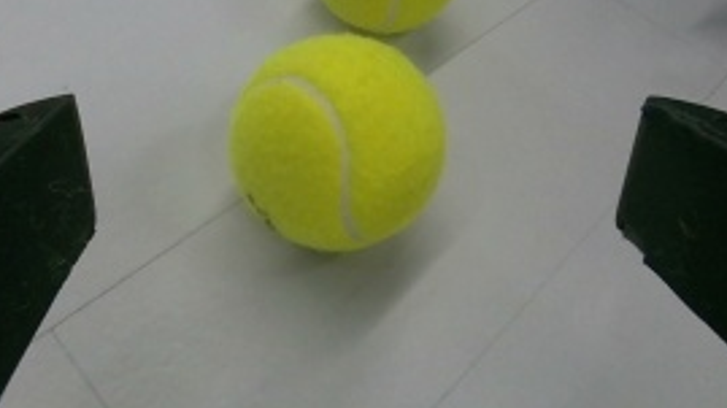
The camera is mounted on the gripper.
Input: Any idea how wide the tennis ball at 336,117 is?
Output: ~6.1 centimetres
Input: How far away does the tennis ball at 336,117 sit from the point where this was shot?
Output: ~15.4 centimetres
